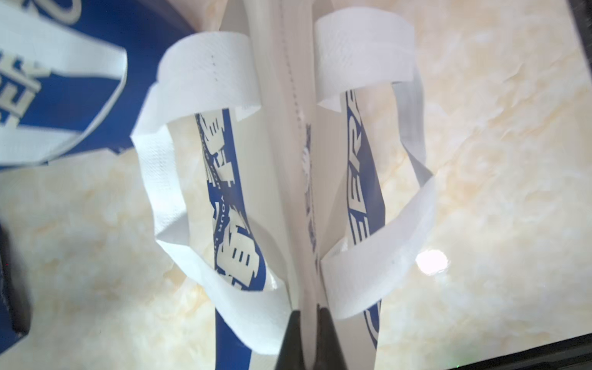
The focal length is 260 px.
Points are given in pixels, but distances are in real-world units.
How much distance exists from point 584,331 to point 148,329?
0.569 meters

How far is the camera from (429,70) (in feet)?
0.973

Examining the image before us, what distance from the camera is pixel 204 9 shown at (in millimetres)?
340

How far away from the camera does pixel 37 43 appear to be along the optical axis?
6.43 inches

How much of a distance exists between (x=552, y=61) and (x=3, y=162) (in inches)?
20.26

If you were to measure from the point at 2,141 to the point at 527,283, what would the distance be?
0.513 metres

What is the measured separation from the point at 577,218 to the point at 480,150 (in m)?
0.129

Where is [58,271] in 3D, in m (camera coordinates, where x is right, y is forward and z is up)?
(-0.365, 0.418, -0.124)

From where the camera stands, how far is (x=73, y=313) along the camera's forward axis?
0.421 meters

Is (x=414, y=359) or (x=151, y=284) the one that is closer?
(x=414, y=359)

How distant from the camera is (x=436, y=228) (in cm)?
31.4

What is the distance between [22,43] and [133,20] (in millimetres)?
91

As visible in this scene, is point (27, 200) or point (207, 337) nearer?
point (207, 337)

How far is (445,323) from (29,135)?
17.72 inches

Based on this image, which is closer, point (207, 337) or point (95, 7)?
point (95, 7)

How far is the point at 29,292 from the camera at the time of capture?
1.415 ft

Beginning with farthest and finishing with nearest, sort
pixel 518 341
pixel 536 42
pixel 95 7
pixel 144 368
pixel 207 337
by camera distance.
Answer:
1. pixel 144 368
2. pixel 207 337
3. pixel 518 341
4. pixel 536 42
5. pixel 95 7

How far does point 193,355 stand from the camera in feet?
1.285

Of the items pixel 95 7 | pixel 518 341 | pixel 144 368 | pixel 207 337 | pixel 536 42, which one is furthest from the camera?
pixel 144 368

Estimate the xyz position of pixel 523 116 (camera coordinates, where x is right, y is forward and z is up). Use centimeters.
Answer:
(26.1, 28.4, 7.3)

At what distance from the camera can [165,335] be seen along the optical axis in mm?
397

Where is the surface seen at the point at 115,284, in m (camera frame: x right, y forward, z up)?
(-0.269, 0.403, -0.138)

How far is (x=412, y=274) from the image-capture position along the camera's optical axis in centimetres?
32.5
